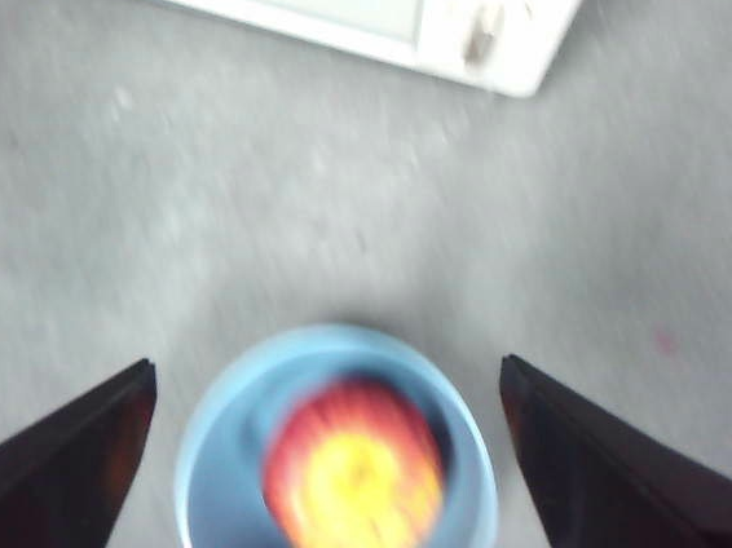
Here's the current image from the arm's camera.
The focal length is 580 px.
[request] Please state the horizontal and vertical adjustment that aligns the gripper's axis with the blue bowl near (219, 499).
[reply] 4.5 cm to the left, then 11.5 cm down
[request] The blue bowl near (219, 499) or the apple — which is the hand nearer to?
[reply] apple
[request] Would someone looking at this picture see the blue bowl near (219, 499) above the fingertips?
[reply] no
